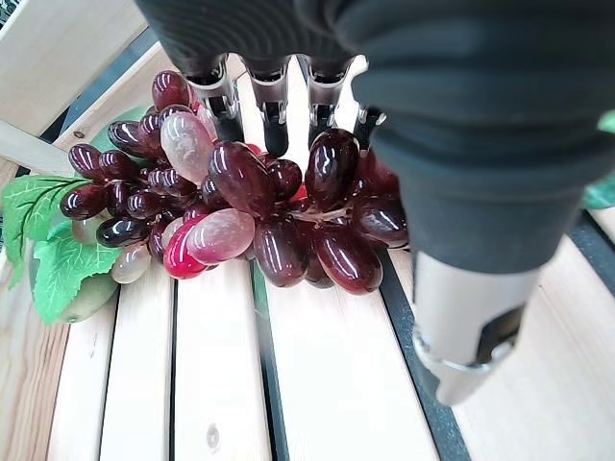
depth of pixel (306,200)
Use cm. Just the number. 12.9
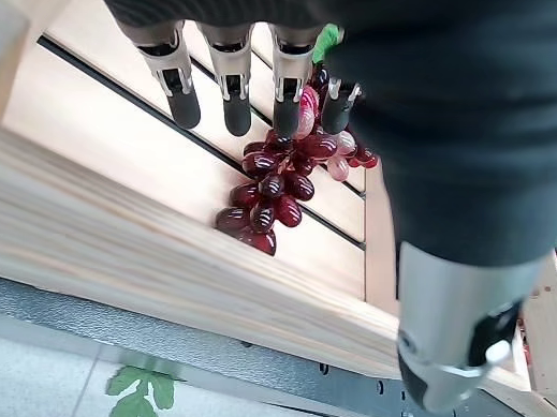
depth of pixel (534,269)
Use cm. Just the number. 7.1
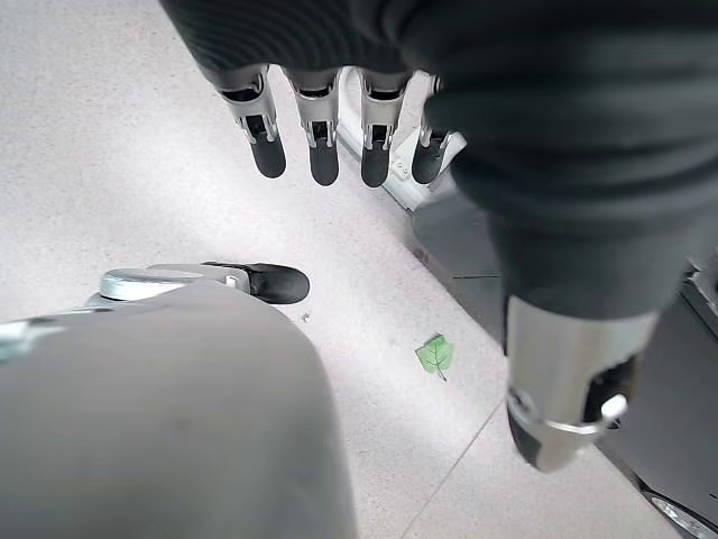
depth of pixel (535,455)
Use cm. Just the number. 10.5
